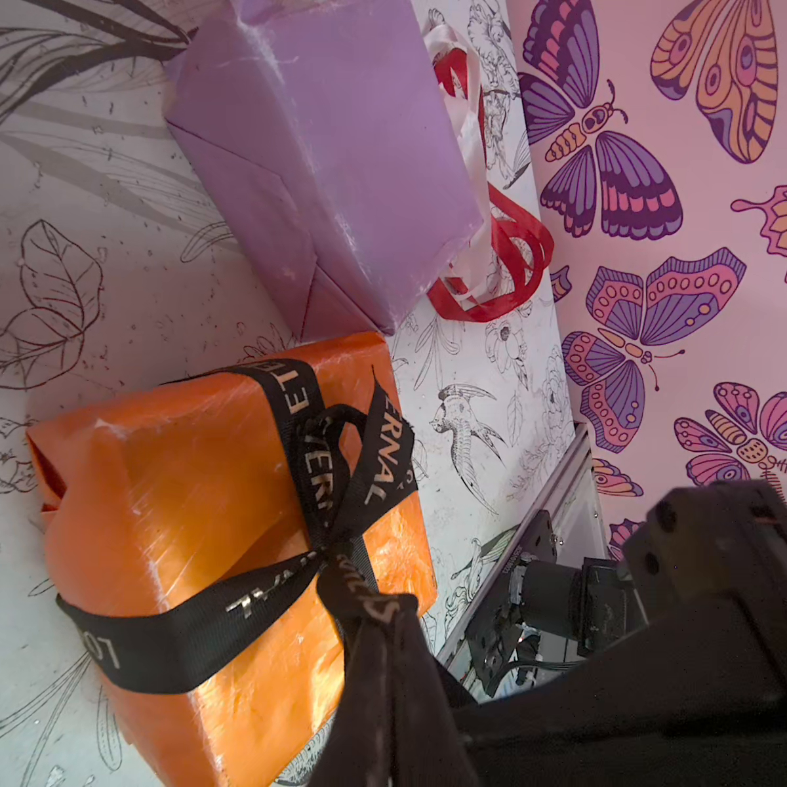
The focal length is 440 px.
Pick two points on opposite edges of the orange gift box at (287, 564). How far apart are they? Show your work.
Actual size ≈ 14.7 cm
Edges: (73, 623), (425, 528)
Size in the image = √((425 - 73)² + (623 - 528)²) = 365 px
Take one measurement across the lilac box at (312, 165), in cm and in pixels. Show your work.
Actual size ≈ 14.3 cm
Edges: (215, 204), (447, 112)
Size in the image = √((447 - 215)² + (204 - 112)²) = 250 px
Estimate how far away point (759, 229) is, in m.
0.497
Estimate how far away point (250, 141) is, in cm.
19.2
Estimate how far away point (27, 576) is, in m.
0.169
